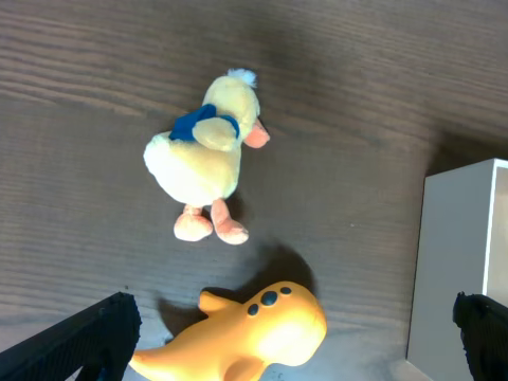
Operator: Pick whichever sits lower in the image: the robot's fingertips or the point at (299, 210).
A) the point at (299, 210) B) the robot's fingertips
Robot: B
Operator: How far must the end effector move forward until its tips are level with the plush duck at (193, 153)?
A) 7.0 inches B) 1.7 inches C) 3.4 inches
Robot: A
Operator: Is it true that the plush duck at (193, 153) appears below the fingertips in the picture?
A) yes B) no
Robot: B
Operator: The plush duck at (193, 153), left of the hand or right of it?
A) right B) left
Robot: B
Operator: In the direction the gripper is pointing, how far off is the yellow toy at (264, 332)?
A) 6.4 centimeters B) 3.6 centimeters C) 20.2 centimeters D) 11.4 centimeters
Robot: D
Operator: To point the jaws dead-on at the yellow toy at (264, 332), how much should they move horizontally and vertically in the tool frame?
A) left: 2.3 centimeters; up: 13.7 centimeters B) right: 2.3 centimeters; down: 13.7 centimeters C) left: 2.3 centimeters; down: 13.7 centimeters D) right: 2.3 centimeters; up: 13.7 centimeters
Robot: C
